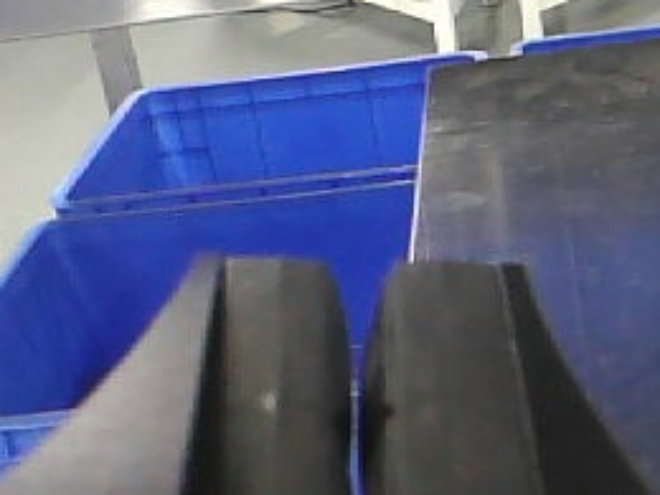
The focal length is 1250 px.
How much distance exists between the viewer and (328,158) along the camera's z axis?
1477mm

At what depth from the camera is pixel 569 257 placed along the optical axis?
0.47 metres

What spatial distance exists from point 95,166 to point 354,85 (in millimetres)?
332

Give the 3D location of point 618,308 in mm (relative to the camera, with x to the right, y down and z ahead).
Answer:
(97, 20, 432)

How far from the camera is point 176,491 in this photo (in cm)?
8.1

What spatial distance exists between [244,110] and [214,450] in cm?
139.2

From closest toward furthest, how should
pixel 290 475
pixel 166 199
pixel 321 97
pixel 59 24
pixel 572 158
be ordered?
pixel 290 475, pixel 572 158, pixel 59 24, pixel 166 199, pixel 321 97

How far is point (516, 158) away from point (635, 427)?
192 millimetres

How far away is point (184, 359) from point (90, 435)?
0.45 inches

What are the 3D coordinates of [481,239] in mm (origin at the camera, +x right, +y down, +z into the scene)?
(58, -3, 485)

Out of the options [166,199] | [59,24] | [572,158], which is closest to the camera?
[572,158]

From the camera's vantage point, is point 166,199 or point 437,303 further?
point 166,199

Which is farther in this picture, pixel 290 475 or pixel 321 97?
pixel 321 97

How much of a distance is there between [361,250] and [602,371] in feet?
2.61

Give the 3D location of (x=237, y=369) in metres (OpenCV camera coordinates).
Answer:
(-0.007, 0.010, 0.102)

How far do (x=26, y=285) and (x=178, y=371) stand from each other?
1018mm

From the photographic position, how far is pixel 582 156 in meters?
0.54

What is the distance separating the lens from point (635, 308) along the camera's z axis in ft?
1.41

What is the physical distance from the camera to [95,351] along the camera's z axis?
47.04 inches

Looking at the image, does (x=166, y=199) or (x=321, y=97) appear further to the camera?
(x=321, y=97)

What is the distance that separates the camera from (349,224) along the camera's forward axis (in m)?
1.19

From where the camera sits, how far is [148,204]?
1.19 m

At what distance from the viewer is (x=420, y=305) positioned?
106 mm
